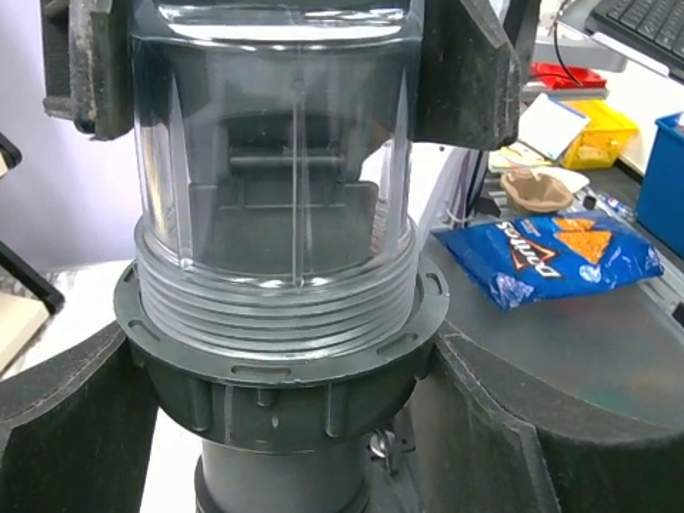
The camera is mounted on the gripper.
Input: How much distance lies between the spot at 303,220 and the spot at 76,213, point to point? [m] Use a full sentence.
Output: In the real scene, the spot at 303,220 and the spot at 76,213 are separated by 0.755 metres, point to point.
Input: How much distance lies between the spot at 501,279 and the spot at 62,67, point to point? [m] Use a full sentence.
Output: In the real scene, the spot at 501,279 and the spot at 62,67 are separated by 0.684 metres, point to point.
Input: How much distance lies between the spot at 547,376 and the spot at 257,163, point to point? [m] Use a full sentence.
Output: In the real scene, the spot at 547,376 and the spot at 257,163 are separated by 0.665 metres, point to point.
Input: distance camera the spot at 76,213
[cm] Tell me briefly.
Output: The depth of the spot at 76,213 is 75.3 centimetres.
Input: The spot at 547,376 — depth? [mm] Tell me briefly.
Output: The spot at 547,376 sits 679 millimetres from the camera.
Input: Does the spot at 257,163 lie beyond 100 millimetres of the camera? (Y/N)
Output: N
